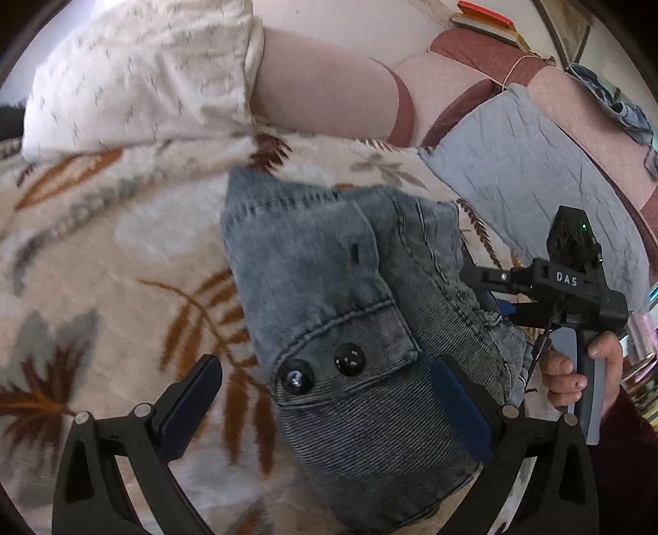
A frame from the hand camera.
What's the depth to the spot at pixel (x=224, y=130)?
approximately 277 millimeters
What distance is the spot at pixel (x=249, y=117) from the camera at?
approximately 276 millimeters
The spot at pixel (x=349, y=133) or the spot at pixel (x=214, y=148), farther from camera?
the spot at pixel (x=349, y=133)
